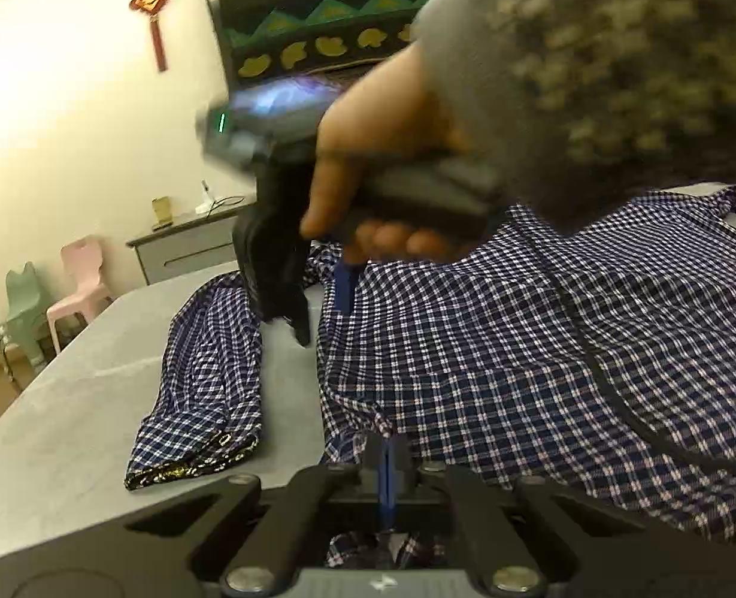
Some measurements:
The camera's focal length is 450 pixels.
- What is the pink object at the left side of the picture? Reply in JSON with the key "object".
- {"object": "chair"}
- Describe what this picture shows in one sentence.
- A hand holds a dark handheld gripper device over a navy and white checked shirt spread on a pale grey surface, with small chairs and a grey cabinet in the background.
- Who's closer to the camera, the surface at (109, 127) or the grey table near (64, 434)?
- Looks like the grey table near (64, 434).
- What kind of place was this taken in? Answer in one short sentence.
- It is an indoor room with pale walls.
